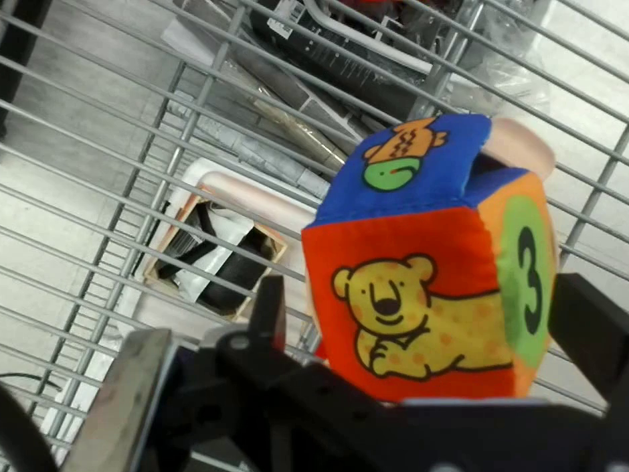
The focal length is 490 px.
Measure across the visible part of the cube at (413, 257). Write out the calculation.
Physical size ≈ 10.6 cm
Opposite edges: (305, 260), (555, 255)
Apparent size = √((555 - 305)² + (260 - 255)²) = 250 px
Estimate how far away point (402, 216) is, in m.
0.18
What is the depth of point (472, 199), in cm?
16.7
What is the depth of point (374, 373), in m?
0.20
